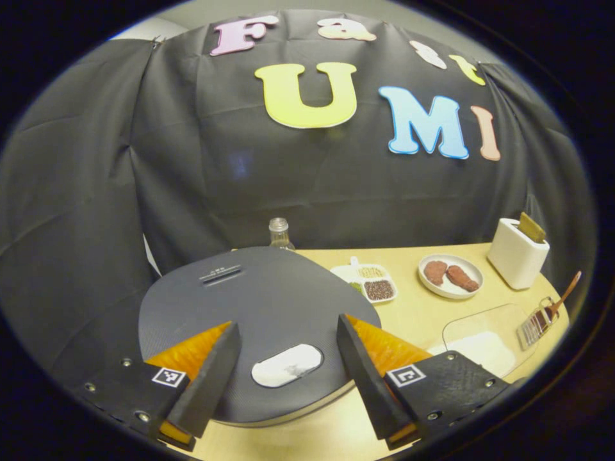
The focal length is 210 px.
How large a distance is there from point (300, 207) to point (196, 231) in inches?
16.42

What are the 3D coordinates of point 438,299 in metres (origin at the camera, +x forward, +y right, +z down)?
(0.428, 0.348, 0.200)

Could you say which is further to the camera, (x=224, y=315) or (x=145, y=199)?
(x=145, y=199)

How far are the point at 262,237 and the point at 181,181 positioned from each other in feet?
1.298

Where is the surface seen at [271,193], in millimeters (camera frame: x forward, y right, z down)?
(680, -122, -146)

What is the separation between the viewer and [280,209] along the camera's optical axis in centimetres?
70.8

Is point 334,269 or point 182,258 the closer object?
point 334,269

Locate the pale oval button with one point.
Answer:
(287,365)

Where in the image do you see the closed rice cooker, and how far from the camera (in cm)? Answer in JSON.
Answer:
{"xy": [257, 320], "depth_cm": 16.1}

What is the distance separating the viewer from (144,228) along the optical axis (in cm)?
62.6

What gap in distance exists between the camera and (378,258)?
0.659m

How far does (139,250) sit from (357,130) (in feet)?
3.039

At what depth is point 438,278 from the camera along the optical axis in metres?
0.485

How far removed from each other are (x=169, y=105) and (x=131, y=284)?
31.17 inches

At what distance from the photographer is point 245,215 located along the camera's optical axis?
0.711 m

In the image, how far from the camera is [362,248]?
78.8 centimetres

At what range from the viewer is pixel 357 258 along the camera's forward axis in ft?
2.196

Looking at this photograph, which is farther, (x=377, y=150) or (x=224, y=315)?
(x=377, y=150)

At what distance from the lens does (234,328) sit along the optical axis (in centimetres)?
13.0
